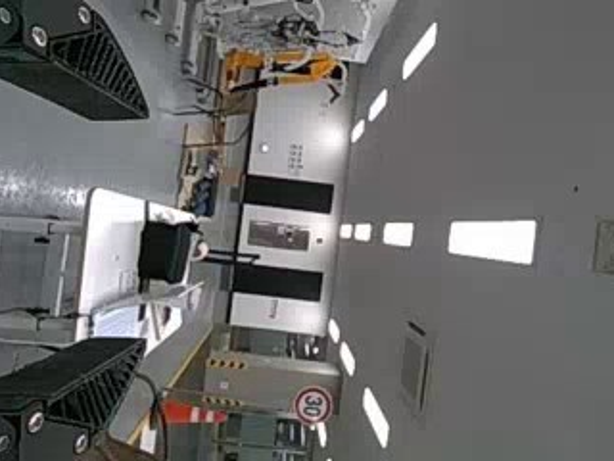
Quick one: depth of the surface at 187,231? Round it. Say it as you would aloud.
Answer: one hundred forty-seven centimetres
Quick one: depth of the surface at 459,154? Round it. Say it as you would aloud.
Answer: three hundred eighty-eight centimetres
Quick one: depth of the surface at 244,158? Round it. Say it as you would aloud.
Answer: nine hundred ninety-four centimetres
